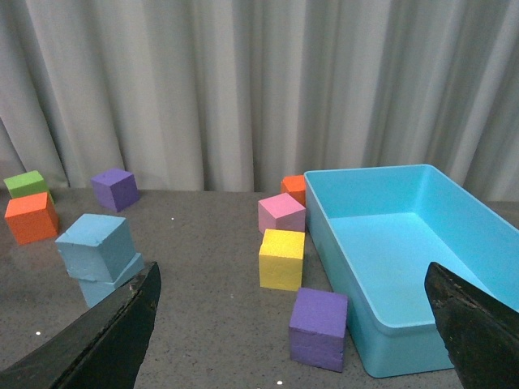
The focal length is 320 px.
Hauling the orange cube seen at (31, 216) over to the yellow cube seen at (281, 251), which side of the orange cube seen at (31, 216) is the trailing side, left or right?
left
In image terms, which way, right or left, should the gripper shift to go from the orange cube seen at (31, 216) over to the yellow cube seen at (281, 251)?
right
